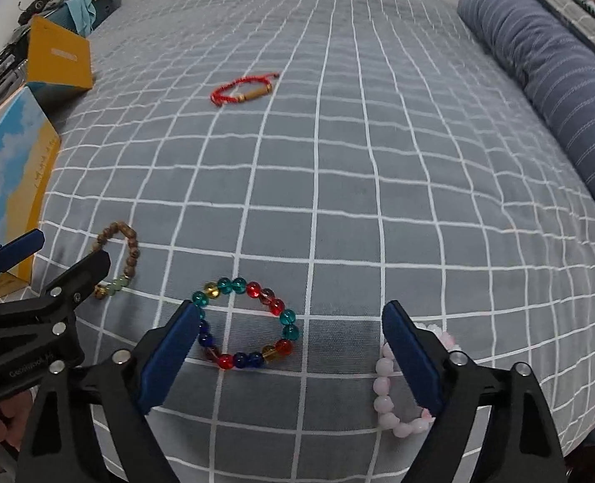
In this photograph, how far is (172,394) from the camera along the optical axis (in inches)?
4.95

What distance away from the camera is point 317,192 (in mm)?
192

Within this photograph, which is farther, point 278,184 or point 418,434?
point 278,184

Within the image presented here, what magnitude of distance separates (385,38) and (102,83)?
569 millimetres

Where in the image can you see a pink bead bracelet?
(402, 391)

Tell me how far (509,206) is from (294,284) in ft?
0.755

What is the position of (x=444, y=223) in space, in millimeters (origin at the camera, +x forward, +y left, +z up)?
(183, -118, 14)

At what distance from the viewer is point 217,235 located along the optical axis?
17.5 centimetres

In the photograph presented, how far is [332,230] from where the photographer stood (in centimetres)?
17.9

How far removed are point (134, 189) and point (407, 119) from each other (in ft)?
0.924

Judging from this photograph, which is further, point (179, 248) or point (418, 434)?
point (179, 248)

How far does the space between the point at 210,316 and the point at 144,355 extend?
8.8 centimetres

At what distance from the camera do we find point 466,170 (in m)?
0.207

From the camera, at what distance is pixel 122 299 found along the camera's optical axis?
0.503 feet

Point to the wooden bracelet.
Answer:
(120,253)

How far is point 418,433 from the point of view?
0.118m

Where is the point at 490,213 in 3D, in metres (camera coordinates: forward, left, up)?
(0.189, -0.180, 0.025)

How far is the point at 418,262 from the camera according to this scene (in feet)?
0.558

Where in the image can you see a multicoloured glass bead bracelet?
[247,324]
